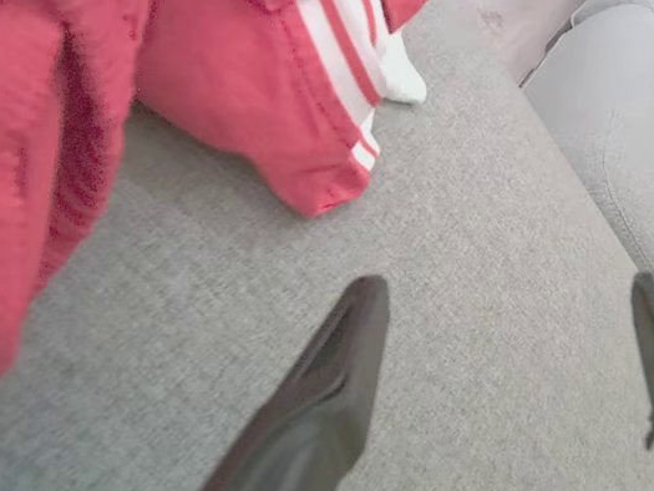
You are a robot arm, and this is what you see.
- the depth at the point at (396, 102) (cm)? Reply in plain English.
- The distance between the lens and the point at (396, 102) is 24.9 cm.
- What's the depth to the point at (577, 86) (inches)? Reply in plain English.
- Looking through the camera, the point at (577, 86) is about 32.8 in away.
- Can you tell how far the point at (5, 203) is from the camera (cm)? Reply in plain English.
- The distance from the camera to the point at (5, 203) is 9.6 cm.
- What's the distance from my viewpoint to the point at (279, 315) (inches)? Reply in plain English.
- The depth of the point at (279, 315) is 6.8 in.
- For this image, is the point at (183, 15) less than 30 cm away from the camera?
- yes
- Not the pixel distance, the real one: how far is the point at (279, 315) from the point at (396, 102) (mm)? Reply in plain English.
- The direct distance between the point at (279, 315) and the point at (396, 102) works out to 116 mm.
